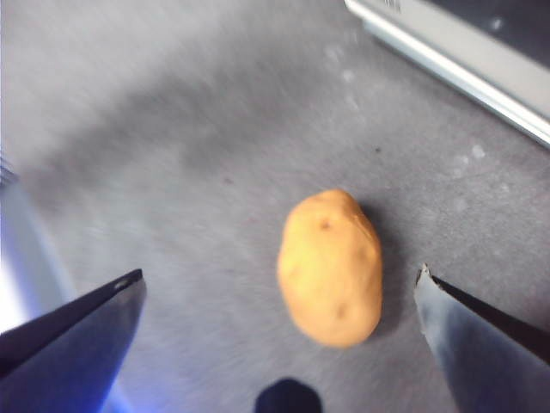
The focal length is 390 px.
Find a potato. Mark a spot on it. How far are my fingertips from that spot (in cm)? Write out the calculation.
Where the fingertips would meet: pixel (281, 280), depth: about 13.4 cm
Potato: pixel (331, 267), depth: about 21.2 cm
Forward = object depth - fingertip depth = 21.2 - 13.4 = 7.8 cm
Right of the fingertips: about 2.7 cm
Down from the fingertips: about 0.8 cm
Straight-line distance = sqrt(forward^2 + right^2 + down^2) = sqrt(7.8^2 + 2.7^2 + 0.8^2) = 8.3 cm
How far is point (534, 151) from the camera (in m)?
0.269
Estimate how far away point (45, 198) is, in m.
0.361
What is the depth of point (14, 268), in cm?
33.9
